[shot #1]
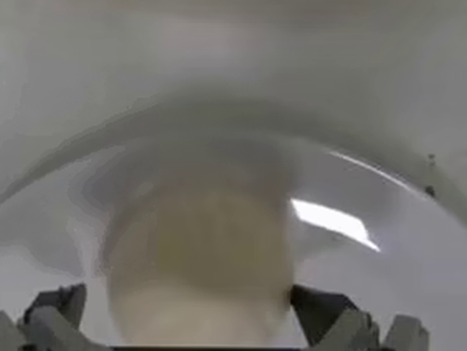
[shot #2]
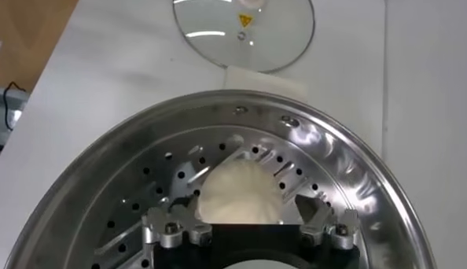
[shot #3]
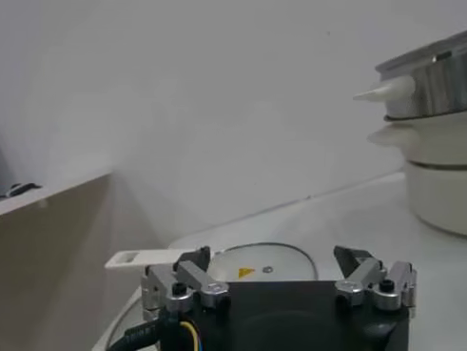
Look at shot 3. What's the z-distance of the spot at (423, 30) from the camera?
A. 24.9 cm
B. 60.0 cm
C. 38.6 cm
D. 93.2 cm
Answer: B.
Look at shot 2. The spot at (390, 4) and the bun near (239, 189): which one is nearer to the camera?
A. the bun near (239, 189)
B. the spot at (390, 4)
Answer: A.
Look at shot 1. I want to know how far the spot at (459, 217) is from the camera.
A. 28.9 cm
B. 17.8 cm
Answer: A.
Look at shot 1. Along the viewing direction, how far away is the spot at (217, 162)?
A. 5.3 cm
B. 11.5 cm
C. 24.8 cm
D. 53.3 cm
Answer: C.
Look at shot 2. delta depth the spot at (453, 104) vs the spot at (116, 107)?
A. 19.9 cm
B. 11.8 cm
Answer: B.
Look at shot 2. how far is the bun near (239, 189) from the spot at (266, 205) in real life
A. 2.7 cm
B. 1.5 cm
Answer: A.
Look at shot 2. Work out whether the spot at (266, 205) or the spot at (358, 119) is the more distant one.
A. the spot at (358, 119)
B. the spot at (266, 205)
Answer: A.
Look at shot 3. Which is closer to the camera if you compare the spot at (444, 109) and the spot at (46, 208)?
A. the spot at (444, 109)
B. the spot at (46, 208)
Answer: A.
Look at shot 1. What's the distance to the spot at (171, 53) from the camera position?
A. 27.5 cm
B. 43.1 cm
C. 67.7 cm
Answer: A.
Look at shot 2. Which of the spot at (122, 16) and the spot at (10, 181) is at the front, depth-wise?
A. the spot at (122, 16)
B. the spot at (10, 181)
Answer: B.
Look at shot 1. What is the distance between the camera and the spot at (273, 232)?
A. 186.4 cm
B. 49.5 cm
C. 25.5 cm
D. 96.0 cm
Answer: C.
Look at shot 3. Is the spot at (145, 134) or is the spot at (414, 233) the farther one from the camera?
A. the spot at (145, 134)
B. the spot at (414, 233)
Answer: A.
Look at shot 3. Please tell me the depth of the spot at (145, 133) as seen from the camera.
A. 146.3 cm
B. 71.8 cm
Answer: B.
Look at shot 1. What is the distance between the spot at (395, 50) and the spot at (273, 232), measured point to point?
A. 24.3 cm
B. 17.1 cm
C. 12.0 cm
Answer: C.
